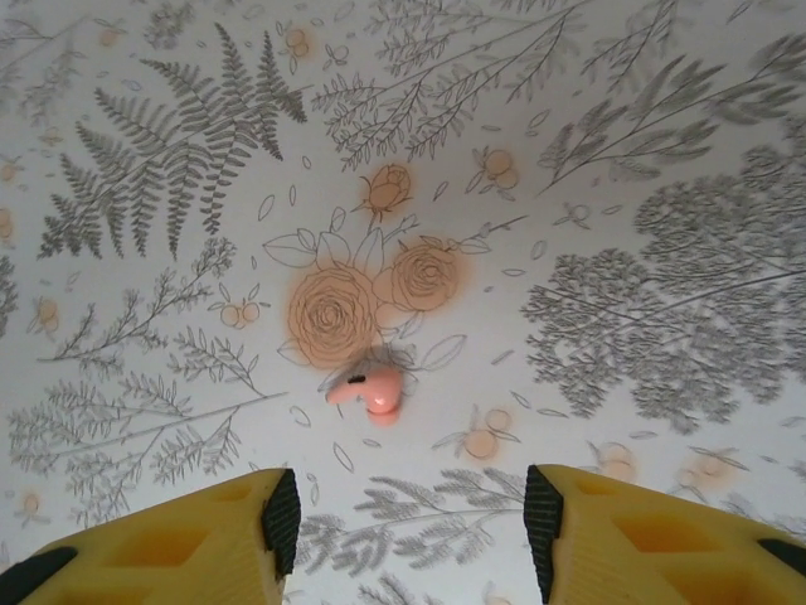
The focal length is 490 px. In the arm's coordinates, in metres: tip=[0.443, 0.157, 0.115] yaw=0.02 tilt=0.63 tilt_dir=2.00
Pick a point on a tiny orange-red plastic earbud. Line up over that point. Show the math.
Tiny orange-red plastic earbud: pixel (368, 392)
Where the gripper would land: (481, 427)
Offset right in the image: about -0.039 m
Offset up in the image: about 0.014 m
Image right, in the arm's axes = (cos(yaw), sin(yaw)) = (cos(0.02), sin(0.02)) = (1.000, 0.020)
Image up, in the arm's axes = (-sin(yaw), cos(yaw)) = (-0.020, 1.000)
Move = offset right * image right + offset up * image up = -0.039 * (1.000, 0.020) + 0.014 * (-0.020, 1.000) = (-0.039, 0.013) m
Goal = tip + move = (0.443, 0.157) + (-0.039, 0.013) = (0.404, 0.170) m
Distance to move = sqrt((-0.039)^2 + 0.013^2) = 0.041 m
Lined up before moving (within 0.02 m)? 0.041 >= 0.02, so no
